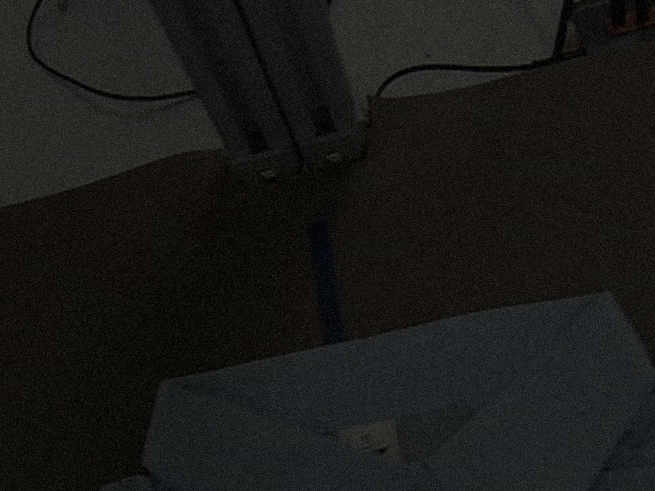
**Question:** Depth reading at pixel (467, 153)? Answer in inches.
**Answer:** 17.6

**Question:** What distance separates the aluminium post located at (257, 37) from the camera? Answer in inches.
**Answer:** 15.1

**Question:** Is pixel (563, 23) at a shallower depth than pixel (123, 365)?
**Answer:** No.

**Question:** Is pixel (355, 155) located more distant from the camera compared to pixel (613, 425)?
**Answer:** Yes.

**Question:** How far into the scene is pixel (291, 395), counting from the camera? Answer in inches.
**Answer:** 16.0

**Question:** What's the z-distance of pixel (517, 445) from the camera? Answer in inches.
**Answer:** 14.7

